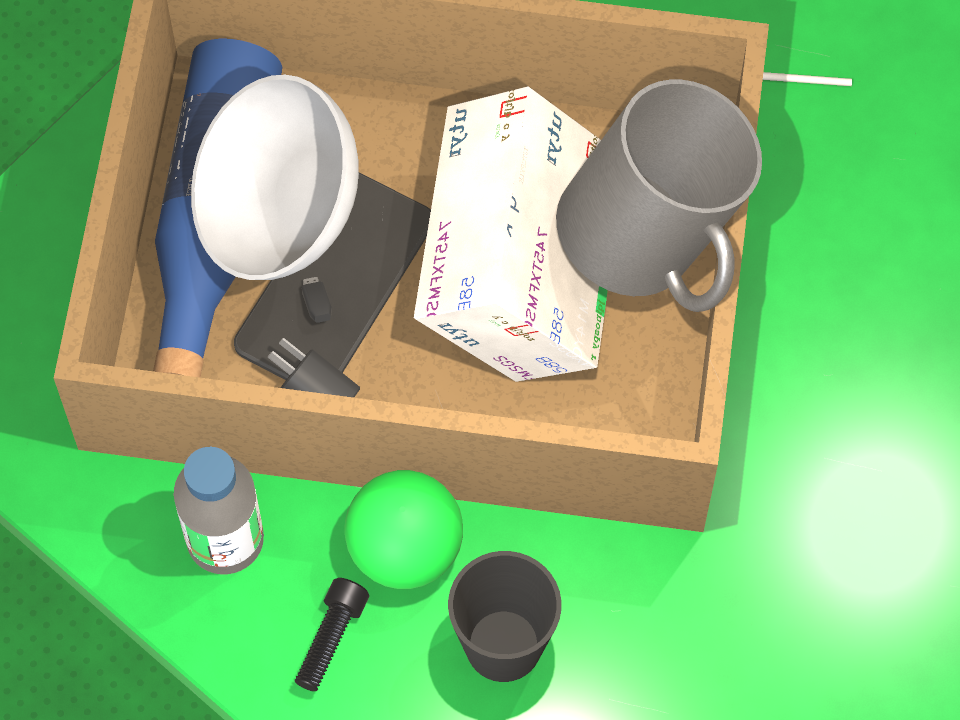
what is distance of the cup at <504, 613> to the camera
Use a full sentence.
=> Looking through the camera, the cup at <504, 613> is about 184 centimetres away.
Depth to the plug at <313, 373>, please. Use a full sentence.
=> The camera's distance to the plug at <313, 373> comes out to 186 centimetres.
Compute the norm of the vector from the bolt at <331, 629> to the phone at <346, 279>. Reply in plain English.
=> Straight-line distance, the bolt at <331, 629> to the phone at <346, 279>: 24 centimetres.
Where along the depth axis is the bolt at <331, 629>, counting from the camera? Use a full sentence.
=> From the lens, the bolt at <331, 629> is about 182 centimetres away.
What distance is the spot at pixel <152, 127> from the camera at? Use a full sentence.
=> The spot at pixel <152, 127> has a depth from the camera of 193 centimetres.
How far would I have to move to get from the plug at <313, 373> to the cup at <504, 613> in a straight line? Use a full sentence.
=> The direct distance between the plug at <313, 373> and the cup at <504, 613> works out to 19 centimetres.
Estimate how far from the lens the phone at <346, 279> is. Use a full sentence.
=> Relative to the camera, the phone at <346, 279> sits at a depth of 192 centimetres.
distance from camera to the spot at pixel <775, 315>? Use a full sentence.
=> In this image, the depth of the spot at pixel <775, 315> is roughly 192 centimetres.
